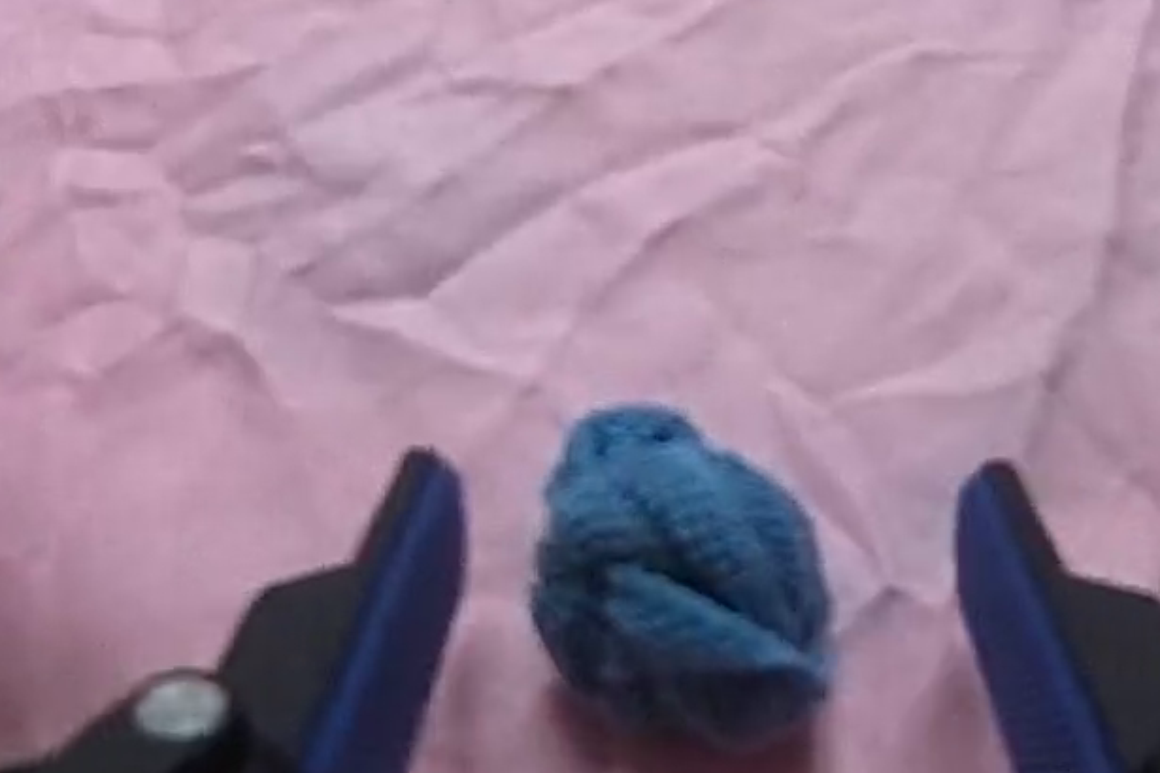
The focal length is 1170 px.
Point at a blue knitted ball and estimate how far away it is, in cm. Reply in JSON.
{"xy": [681, 604], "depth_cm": 10.9}
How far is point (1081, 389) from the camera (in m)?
0.150
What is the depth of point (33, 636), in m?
0.125
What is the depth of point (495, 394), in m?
0.149
